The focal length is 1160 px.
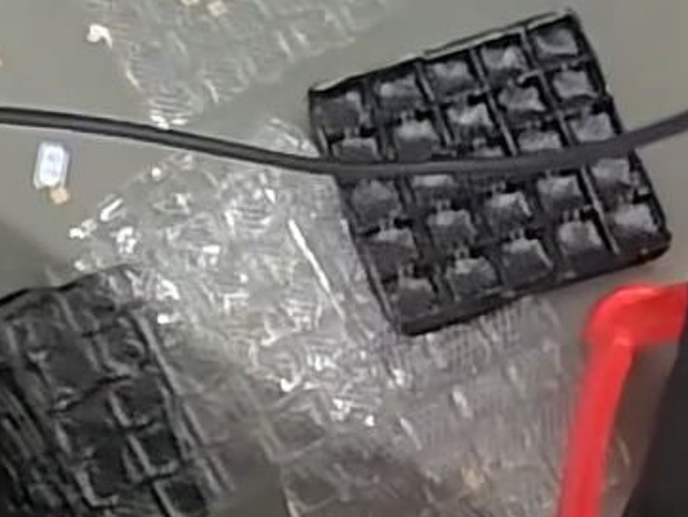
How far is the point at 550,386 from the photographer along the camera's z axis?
105.8cm

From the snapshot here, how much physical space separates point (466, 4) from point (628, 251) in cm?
28.5

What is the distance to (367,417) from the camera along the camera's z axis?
3.439ft

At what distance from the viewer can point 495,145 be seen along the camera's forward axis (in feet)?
3.570

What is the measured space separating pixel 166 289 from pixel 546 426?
37.0 cm

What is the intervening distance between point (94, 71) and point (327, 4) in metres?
0.234

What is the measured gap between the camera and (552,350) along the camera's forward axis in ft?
3.471

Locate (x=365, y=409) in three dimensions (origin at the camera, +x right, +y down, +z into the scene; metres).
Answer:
(0.020, 0.137, 1.049)

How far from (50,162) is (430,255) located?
1.222ft

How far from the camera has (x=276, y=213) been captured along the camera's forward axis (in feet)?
3.539

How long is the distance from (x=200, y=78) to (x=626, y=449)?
0.534 metres

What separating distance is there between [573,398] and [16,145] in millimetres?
573

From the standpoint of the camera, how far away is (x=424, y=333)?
1.052 meters

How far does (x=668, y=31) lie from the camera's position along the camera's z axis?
43.92 inches

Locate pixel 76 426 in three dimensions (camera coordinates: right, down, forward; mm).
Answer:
(-236, 149, 1043)

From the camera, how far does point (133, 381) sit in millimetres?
1050

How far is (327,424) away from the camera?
1.041 metres

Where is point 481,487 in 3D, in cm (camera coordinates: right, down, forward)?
(12.5, 20.8, 104.6)
